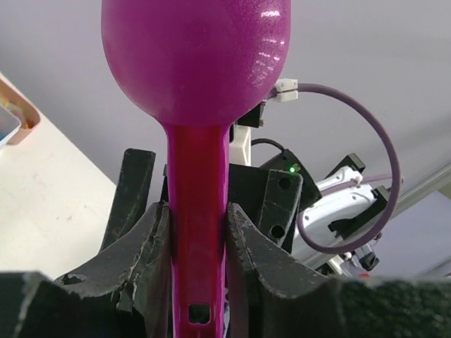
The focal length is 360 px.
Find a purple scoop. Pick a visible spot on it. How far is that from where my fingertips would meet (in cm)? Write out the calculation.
Where the fingertips would meet: pixel (199, 212), depth ≈ 14.9 cm
Purple scoop: pixel (197, 18), depth ≈ 9.8 cm
Forward = object depth − fingertip depth = 9.8 − 14.9 = -5.1 cm
Right of the fingertips ≈ 0.0 cm
Down from the fingertips ≈ -5.9 cm
Total distance = √(forward² + right² + down²) = √((-5.1)² + 0.0² + (-5.9)²) = 7.8 cm
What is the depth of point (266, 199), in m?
0.234
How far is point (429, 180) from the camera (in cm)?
73.7
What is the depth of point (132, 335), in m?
0.063
